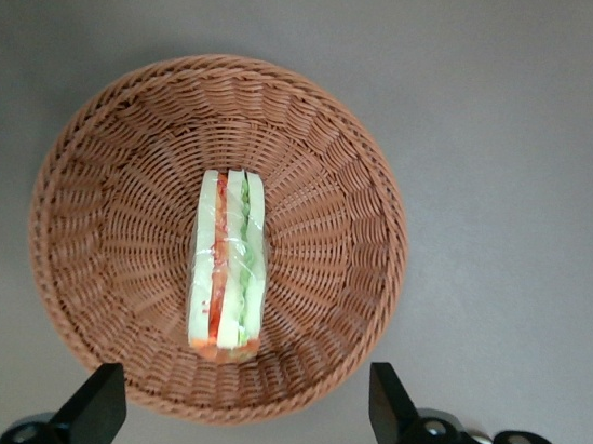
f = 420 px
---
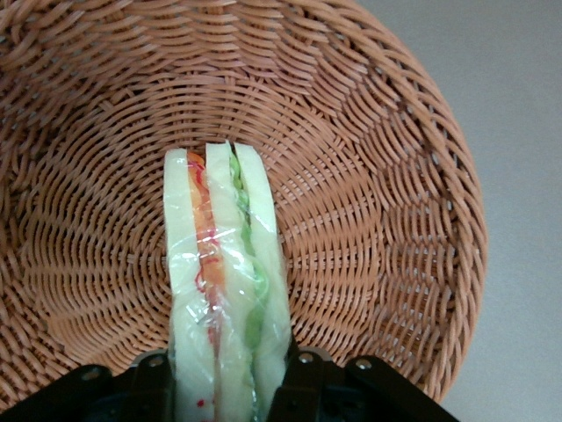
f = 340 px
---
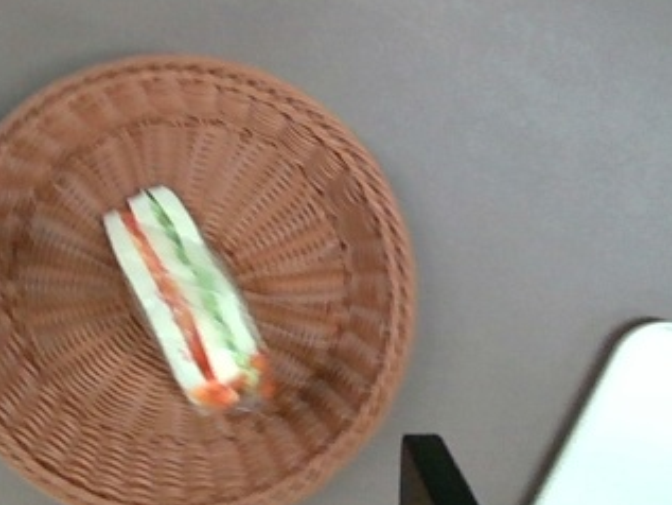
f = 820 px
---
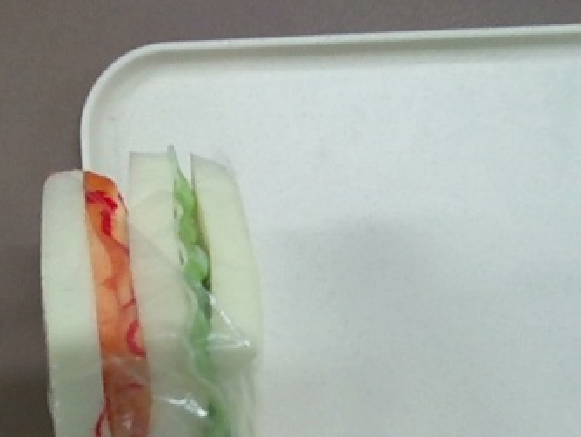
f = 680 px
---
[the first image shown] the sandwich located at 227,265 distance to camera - 0.284m
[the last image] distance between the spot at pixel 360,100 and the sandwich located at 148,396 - 0.174m
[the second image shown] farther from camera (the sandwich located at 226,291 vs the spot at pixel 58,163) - the spot at pixel 58,163
